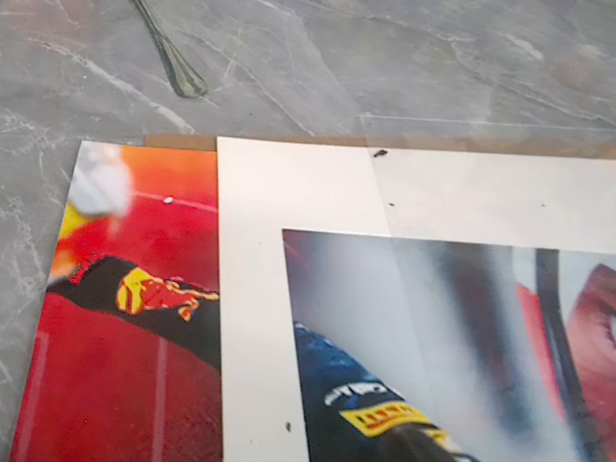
* **depth of point <135, 250> (centimeters):** 23.0
* **point <95, 104> vs point <76, 307> farther:** point <95, 104>
* **point <581, 176> depth value (centimeters):** 30.8
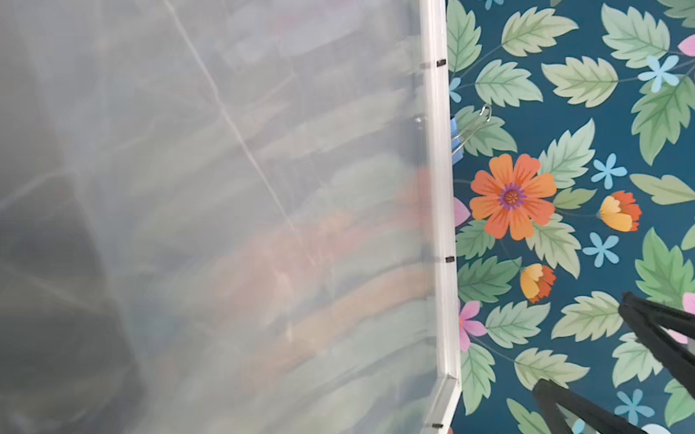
* **depth of point <620, 271> (centimeters):** 41.6
* **point <675, 141> vs point <222, 157> farther:** point <675, 141>
* **point <639, 363> depth value (centimeters):** 41.0
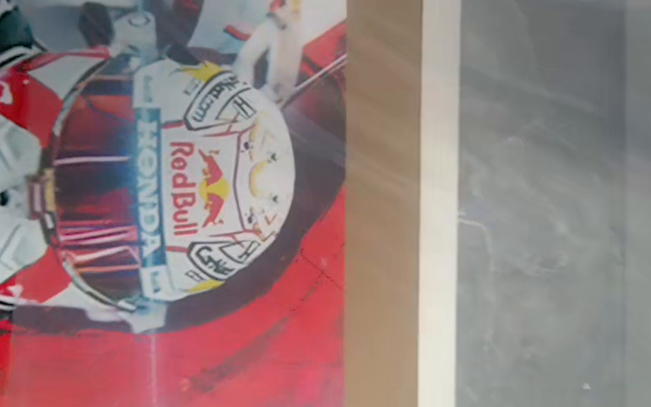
* **depth of point <12, 96> (centimeters):** 15.6
* **point <112, 359> vs point <437, 219> farther:** point <437, 219>
* **point <522, 387> depth value (centimeters):** 30.3
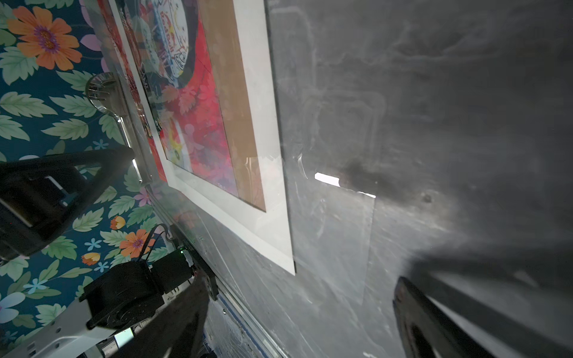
* **depth of point <284, 149> (centimeters):** 12.7
* **point <475, 246> vs point <528, 72> farther:** point <475, 246>
* **point <440, 210> depth value (centimeters):** 7.8
